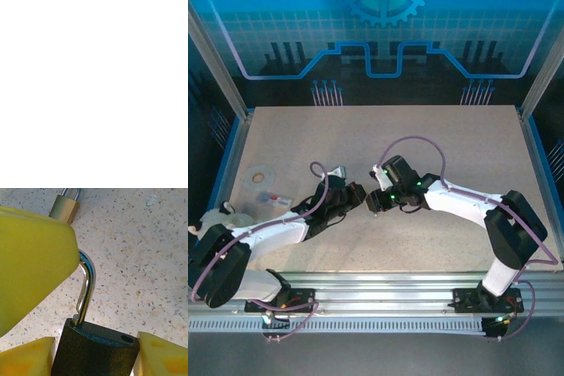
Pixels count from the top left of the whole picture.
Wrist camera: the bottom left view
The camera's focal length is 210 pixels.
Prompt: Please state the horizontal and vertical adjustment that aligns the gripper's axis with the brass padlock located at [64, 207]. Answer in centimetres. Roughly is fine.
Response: 3 cm left, then 3 cm up

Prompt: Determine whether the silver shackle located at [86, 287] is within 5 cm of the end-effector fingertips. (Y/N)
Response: Y

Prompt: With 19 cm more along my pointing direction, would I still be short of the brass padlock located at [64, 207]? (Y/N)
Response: N

